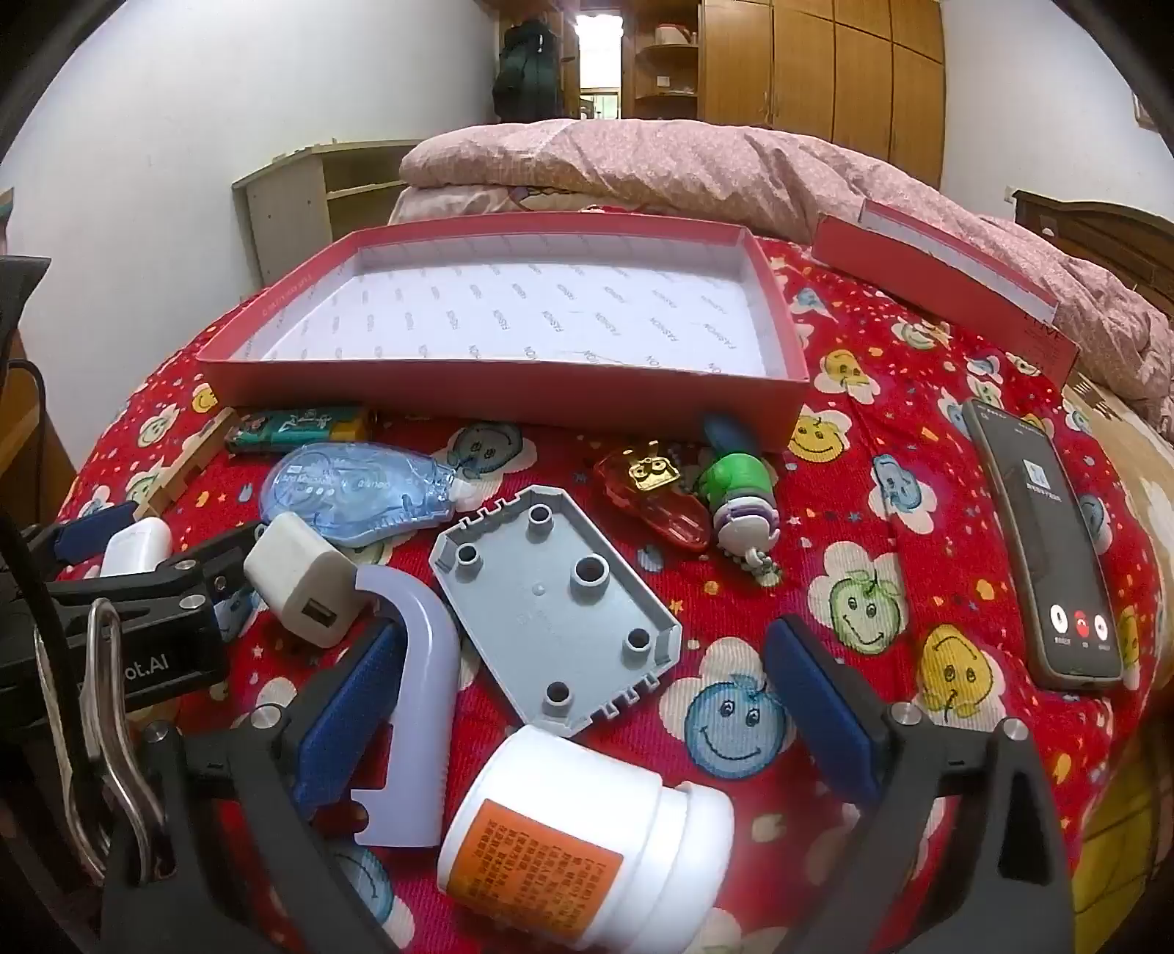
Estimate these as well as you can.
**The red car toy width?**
approximately 17 millimeters

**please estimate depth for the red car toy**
approximately 129 millimeters

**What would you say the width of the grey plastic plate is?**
approximately 45 millimeters

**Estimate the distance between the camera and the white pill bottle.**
approximately 54 millimeters

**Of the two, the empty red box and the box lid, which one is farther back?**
the box lid

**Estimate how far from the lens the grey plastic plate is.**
approximately 118 millimeters

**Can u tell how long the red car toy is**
approximately 41 millimeters

